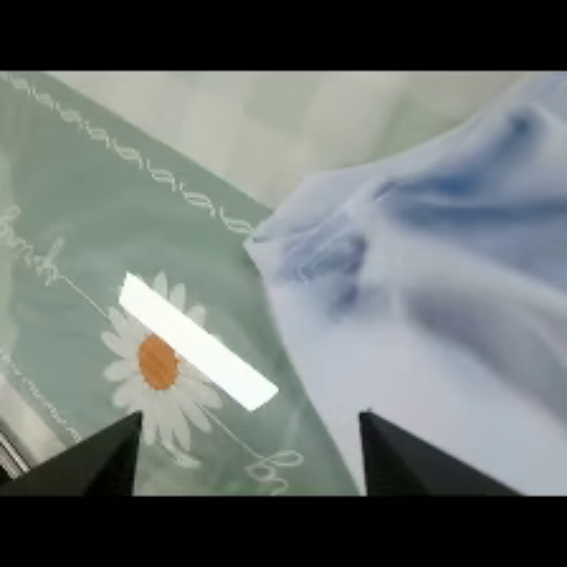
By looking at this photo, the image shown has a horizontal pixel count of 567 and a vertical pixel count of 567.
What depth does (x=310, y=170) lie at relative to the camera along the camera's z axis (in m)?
0.29

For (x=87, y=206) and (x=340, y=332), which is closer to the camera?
(x=340, y=332)

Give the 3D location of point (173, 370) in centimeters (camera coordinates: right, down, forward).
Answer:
(-4.9, 3.8, 39.2)

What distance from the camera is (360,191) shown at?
0.906 ft

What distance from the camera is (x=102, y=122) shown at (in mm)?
393

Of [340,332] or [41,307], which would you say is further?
[41,307]

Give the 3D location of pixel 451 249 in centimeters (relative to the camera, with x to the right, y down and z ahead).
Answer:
(9.0, -2.9, 25.3)

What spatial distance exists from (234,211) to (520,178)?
15.2 cm

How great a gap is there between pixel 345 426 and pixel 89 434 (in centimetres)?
25.2

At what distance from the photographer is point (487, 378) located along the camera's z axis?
0.25m

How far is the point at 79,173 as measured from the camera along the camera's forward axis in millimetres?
419

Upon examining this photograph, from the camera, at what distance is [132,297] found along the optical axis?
1.327 ft

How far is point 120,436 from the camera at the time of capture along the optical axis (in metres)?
0.17

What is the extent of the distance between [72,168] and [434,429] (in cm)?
30.9

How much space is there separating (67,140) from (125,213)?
0.266ft

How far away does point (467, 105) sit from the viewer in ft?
0.78

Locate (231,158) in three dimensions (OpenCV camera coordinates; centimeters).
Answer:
(-0.8, -8.8, 32.3)

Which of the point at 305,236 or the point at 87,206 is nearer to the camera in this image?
the point at 305,236

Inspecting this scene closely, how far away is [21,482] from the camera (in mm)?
138

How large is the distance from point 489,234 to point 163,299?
21.3 centimetres

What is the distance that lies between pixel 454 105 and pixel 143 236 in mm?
214
